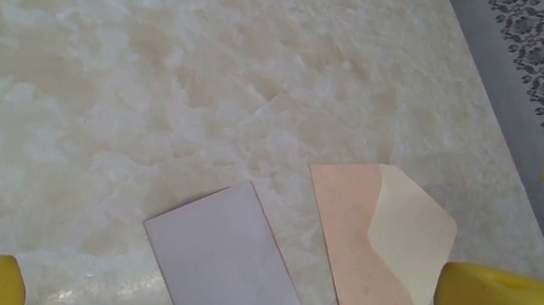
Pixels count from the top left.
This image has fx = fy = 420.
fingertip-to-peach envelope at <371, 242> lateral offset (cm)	14.8 right
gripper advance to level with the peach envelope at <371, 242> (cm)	26.7
